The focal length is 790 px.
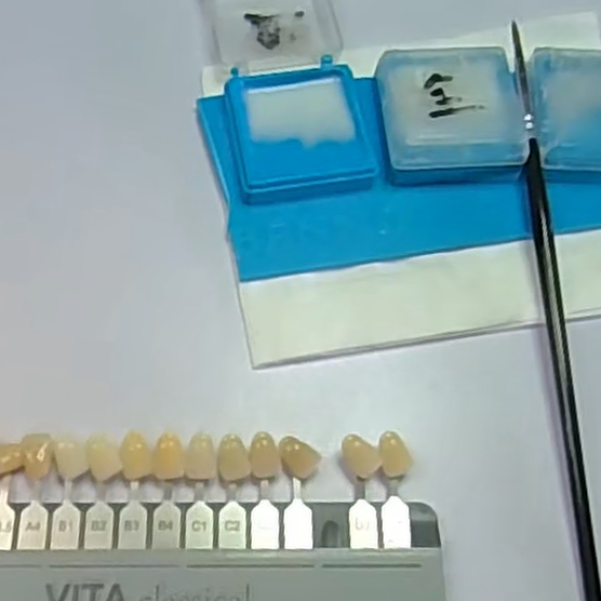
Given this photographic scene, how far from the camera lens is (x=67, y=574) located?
19.2 cm

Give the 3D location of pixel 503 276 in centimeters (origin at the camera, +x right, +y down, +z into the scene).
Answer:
(6.0, -0.7, 23.7)

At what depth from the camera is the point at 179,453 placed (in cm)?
20.5

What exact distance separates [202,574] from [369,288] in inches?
3.65

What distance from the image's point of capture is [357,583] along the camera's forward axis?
19.6 centimetres

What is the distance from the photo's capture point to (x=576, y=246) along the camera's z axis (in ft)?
0.800

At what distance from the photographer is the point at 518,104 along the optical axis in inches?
9.62

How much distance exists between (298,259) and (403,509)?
77 mm

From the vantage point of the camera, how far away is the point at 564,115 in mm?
245

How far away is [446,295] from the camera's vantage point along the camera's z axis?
233 millimetres

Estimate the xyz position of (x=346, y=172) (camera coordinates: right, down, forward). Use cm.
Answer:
(1.4, -3.8, 23.7)

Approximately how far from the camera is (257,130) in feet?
0.787

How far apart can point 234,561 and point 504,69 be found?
168mm

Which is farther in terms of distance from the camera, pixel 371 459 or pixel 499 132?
pixel 499 132

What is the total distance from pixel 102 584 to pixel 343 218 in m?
0.122

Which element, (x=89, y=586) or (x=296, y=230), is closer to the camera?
(x=89, y=586)

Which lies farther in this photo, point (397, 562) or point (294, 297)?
point (294, 297)

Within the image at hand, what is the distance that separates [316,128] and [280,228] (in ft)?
0.110

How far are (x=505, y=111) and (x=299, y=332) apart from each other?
0.302 feet

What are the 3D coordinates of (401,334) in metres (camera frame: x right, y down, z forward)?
(0.029, 0.010, 0.228)

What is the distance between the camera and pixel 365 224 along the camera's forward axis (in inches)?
9.37
